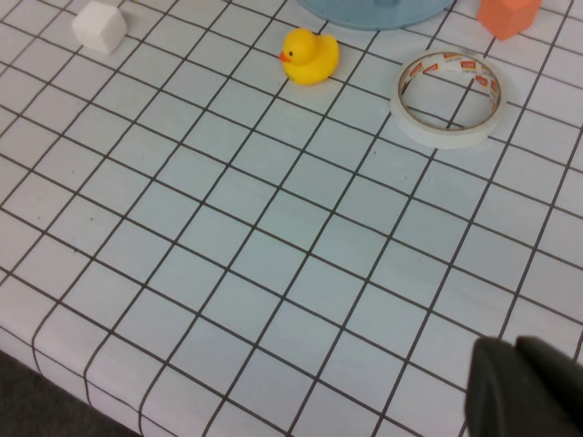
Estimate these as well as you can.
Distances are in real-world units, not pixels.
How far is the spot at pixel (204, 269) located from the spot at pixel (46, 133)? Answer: ~19.7 cm
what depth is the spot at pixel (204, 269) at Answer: I'd estimate 41.8 cm.
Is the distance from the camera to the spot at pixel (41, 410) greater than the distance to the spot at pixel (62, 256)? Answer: yes
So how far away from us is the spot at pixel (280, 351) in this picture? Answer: Somewhere near 38.7 cm.
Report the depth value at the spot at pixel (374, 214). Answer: It's about 43.0 cm away.
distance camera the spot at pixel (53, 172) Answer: Depth: 46.5 cm.
